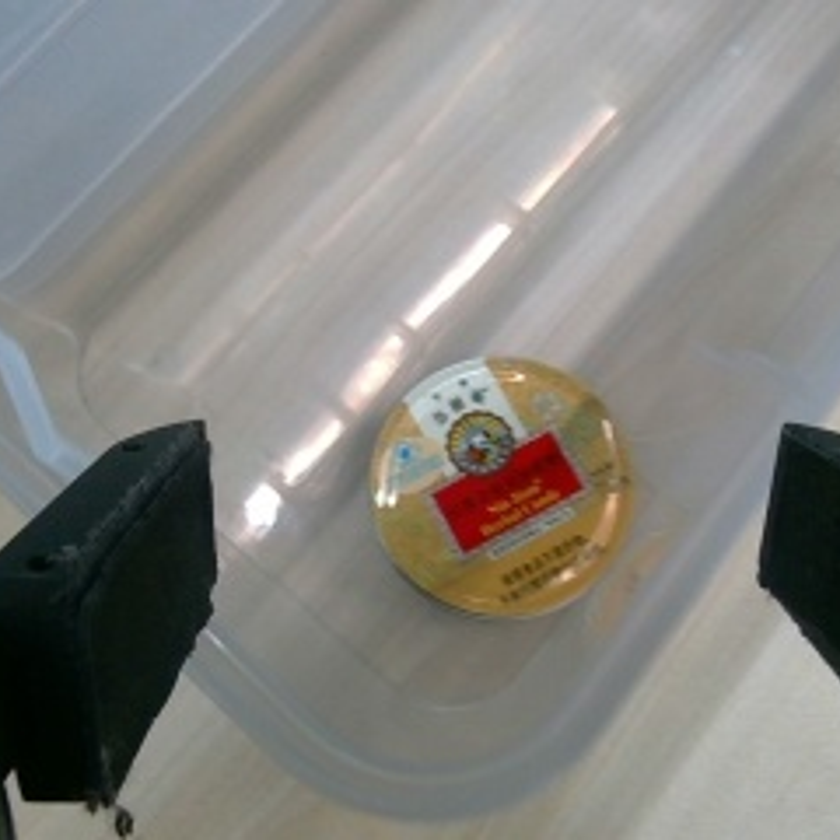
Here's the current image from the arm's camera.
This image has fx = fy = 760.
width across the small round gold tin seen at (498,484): 68 mm
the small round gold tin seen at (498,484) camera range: 199 mm
